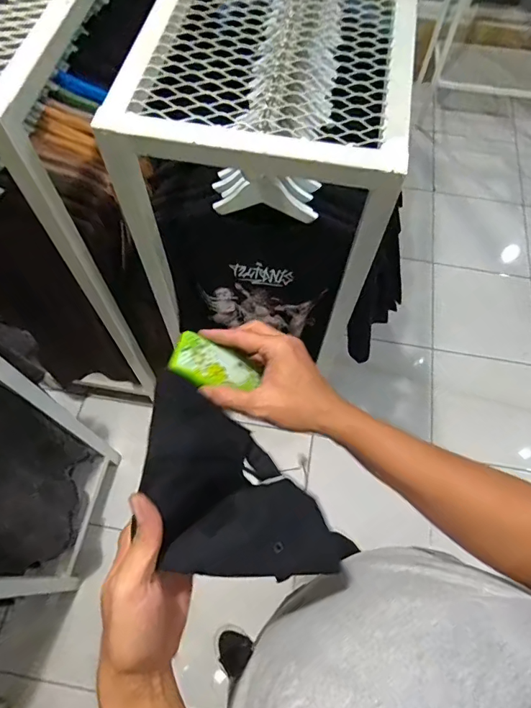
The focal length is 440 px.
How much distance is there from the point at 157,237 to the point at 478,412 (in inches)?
50.37

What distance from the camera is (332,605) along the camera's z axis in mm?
358

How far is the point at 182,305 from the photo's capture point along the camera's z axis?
978 mm

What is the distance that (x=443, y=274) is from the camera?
173.0cm

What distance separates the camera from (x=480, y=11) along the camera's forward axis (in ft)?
6.340

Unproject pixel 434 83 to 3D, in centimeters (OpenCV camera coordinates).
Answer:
(77.1, -123.4, 202.2)

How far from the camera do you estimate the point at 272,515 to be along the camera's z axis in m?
0.352

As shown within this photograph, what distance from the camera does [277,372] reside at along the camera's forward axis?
41.2 centimetres

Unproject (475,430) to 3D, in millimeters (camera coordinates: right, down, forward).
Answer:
(728, 266, 1536)

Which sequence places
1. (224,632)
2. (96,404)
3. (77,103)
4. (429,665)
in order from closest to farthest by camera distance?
(429,665), (77,103), (224,632), (96,404)

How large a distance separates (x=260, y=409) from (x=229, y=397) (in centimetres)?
3.1

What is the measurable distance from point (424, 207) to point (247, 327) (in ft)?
5.378

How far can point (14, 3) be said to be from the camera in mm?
656

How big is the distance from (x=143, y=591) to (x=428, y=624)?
186 millimetres

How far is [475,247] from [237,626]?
5.299 ft

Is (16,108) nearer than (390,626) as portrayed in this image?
No

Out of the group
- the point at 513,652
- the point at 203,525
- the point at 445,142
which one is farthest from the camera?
the point at 445,142

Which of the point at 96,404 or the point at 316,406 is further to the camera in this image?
the point at 96,404

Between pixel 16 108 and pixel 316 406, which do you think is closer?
pixel 316 406

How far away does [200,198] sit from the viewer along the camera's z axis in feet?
2.691

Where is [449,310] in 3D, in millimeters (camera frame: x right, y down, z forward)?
(699, -166, 1684)

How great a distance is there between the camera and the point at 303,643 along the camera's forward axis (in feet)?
1.101

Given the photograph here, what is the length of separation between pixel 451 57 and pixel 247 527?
2.303m
